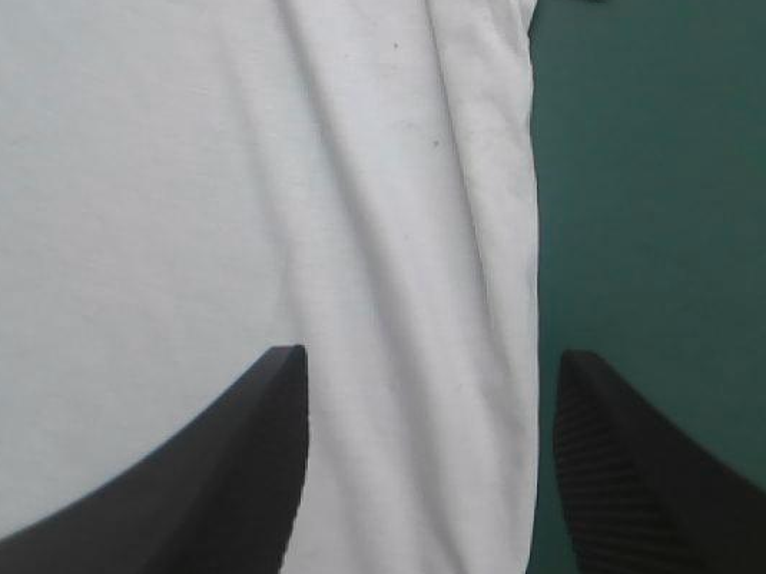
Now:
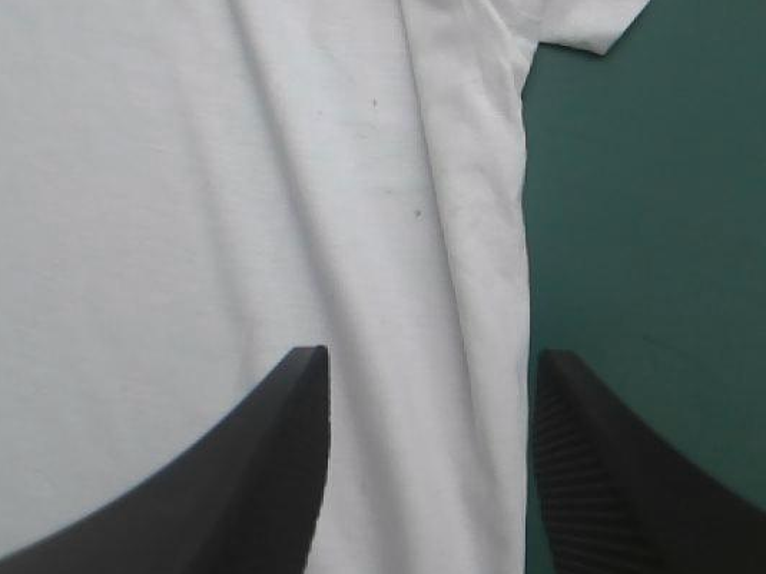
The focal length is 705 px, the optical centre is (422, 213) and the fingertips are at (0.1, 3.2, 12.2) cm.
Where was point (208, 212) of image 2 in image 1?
[248, 147]
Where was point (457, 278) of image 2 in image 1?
[472, 195]
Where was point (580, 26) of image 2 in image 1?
out of view
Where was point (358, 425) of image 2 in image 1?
[386, 330]
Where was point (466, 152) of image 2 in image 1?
[478, 83]
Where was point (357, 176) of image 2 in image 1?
[381, 112]
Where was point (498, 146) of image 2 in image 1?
[507, 76]
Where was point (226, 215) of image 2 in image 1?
[265, 149]
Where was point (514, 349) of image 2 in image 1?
[524, 257]
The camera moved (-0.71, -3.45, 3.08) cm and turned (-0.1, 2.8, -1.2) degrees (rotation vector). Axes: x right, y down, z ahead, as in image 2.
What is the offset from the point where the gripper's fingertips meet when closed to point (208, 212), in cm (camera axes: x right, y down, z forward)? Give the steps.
Same point in image 1: (248, 147)
Lens distortion: small
Corrected for the turn = (248, 147) rotated by (0.1, -2.8, 1.2) degrees = (212, 141)
Parallax in y = 141 - 212 = -71 px
Pixels from centre = 141 - 213 = -72 px
Depth = (focal length · move down - pixels from centre · move ahead) / parallax = (705 · (-3.45) - (-72) · 3.08) / (-71) = (-2432.25 - (-221.76)) / (-71) = -2210.49 / (-71) = 31.1 cm
Right of the camera = (x - centre x) · depth / focal length = (208 - 422) · 31.1 / 705 = -9.4 cm
Down from the camera = (y - centre y) · depth / focal length = (212 - 213) · 31.1 / 705 = 0.0 cm
Offset = (right, down, depth) - fingertips = (-9.4, 0.0, 31.1) - (0.1, 3.2, 12.2) = (-9.5, -3.2, 18.9) cm
Is that point where the fingertips would close? no
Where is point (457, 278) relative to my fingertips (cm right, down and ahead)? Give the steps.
Same point in image 1: (472, 195)
Lens distortion: small
Corrected for the turn = (472, 195) rotated by (0.1, -2.8, 1.2) degrees = (438, 194)
Parallax in y = 194 - 278 = -84 px
Pixels from centre = 194 - 213 = -19 px
Depth = (focal length · move down - pixels from centre · move ahead) / parallax = (705 · (-3.45) - (-19) · 3.08) / (-84) = (-2432.25 - (-58.52)) / (-84) = -2373.73 / (-84) = 28.3 cm
Right of the camera = (x - centre x) · depth / focal length = (457 - 422) · 28.3 / 705 = 1.4 cm
Down from the camera = (y - centre y) · depth / focal length = (278 - 213) · 28.3 / 705 = 2.6 cm
Offset = (right, down, depth) - fingertips = (1.4, 2.6, 28.3) - (0.1, 3.2, 12.2) = (1.3, -0.6, 16.1) cm
Is that point where the fingertips would close? no
